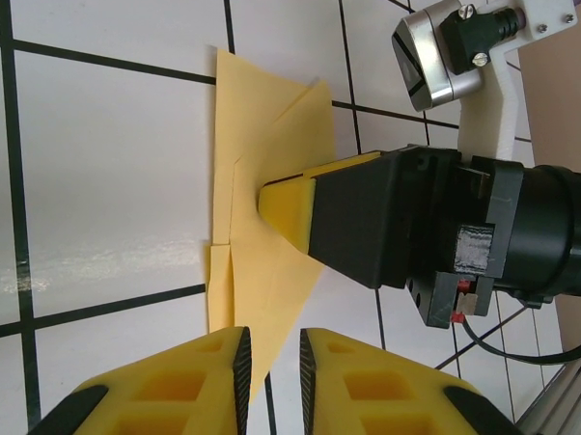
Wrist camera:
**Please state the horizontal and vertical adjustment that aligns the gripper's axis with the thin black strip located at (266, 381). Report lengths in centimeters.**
left by 0.4 cm / down by 9.2 cm

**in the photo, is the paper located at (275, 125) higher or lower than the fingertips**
higher

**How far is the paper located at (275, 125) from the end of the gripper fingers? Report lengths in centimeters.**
14.4 cm

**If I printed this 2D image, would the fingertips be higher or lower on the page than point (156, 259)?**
lower

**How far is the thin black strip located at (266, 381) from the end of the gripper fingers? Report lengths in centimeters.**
11.1 cm

